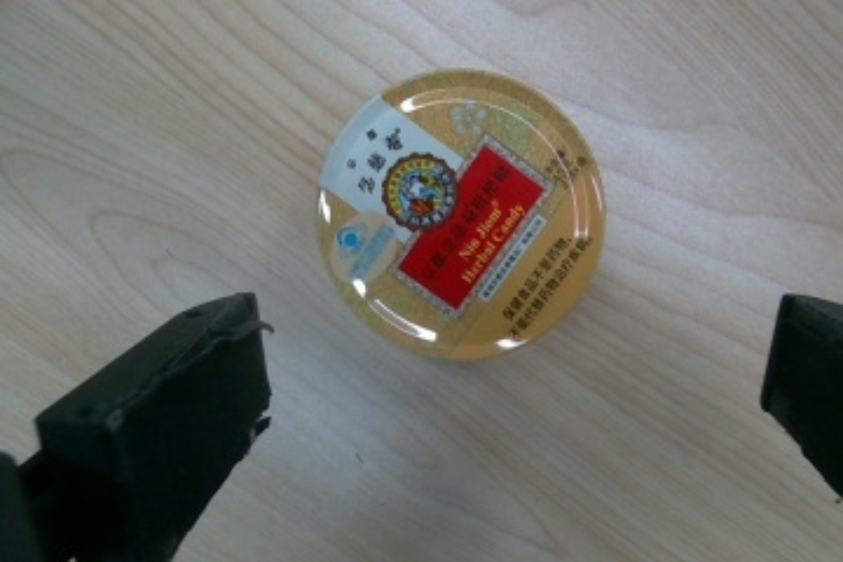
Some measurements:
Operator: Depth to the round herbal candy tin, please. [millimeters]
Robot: It's about 122 mm away.
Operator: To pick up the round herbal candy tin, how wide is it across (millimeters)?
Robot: 67 mm wide.
